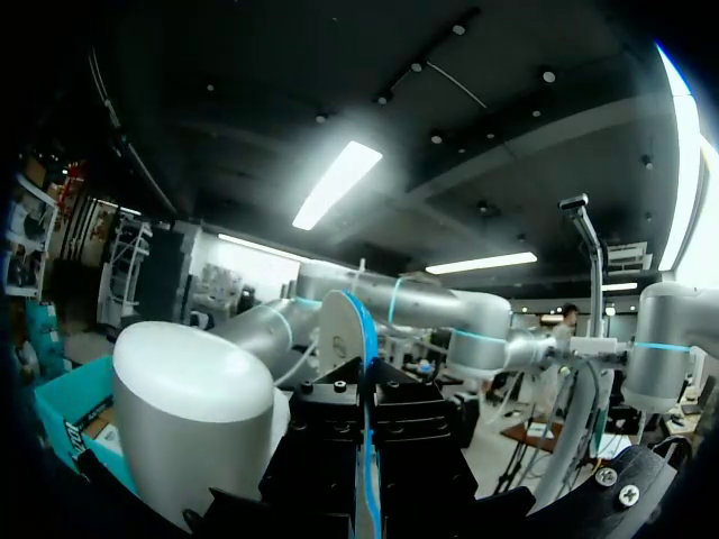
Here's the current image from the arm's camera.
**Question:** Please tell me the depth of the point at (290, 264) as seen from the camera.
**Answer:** 4.66m

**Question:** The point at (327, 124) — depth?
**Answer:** 1.94m

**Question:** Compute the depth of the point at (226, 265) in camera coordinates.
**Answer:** 4.10m

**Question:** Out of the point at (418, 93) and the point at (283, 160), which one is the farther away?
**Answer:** the point at (283, 160)

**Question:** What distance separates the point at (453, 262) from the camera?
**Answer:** 4.34m

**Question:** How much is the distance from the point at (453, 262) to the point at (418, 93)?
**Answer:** 3.36m

